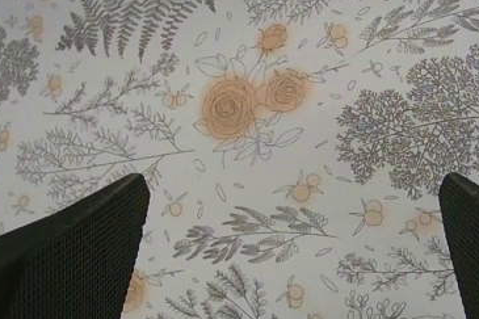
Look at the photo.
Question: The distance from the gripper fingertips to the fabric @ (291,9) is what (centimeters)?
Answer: approximately 22.2 cm

